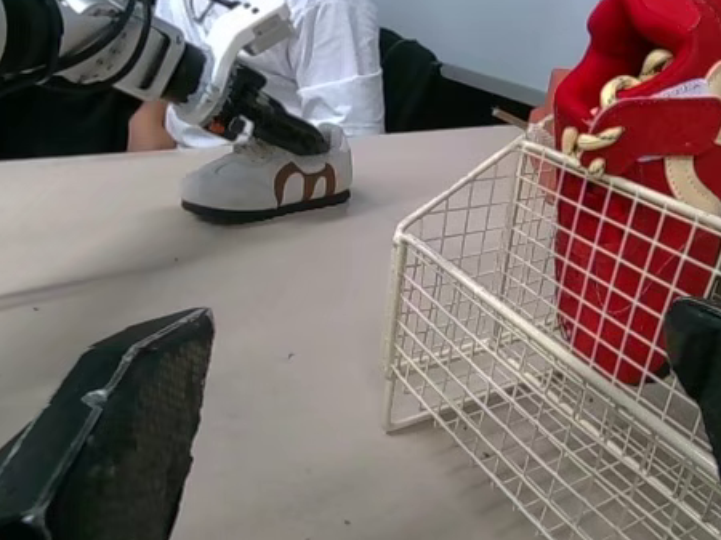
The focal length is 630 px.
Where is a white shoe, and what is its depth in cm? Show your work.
Location: (260, 181)
Edges: (182, 194), (352, 160)
Size in pixels = √((352 - 182)² + (194 - 160)²) = 173 px
Actual size ≈ 14.6 cm
Depth = focal length × actual size / size in pixels = 630 × 14.6 / 173 = 53.2 cm
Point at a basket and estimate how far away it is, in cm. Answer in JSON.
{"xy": [617, 491], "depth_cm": 27.0}
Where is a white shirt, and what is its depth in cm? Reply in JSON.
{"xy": [321, 71], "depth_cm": 92.1}
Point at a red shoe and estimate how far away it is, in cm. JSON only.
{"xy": [659, 109], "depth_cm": 22.0}
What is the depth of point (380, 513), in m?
0.26
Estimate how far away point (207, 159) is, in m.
0.65
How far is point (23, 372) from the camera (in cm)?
32.1
